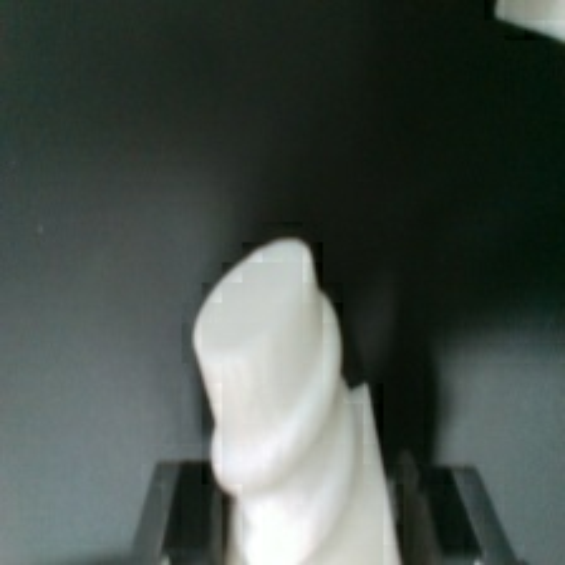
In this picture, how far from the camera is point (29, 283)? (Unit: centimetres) The camera is 8.5 cm from point (29, 283).
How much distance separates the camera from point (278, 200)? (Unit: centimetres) Looks like 8.1 cm.
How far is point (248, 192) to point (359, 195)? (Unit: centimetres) About 2.2 cm apart.
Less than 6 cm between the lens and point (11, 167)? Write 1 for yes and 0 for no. 0
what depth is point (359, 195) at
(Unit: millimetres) 80 mm, roughly.
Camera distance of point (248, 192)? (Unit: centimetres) Close to 8.0 cm.
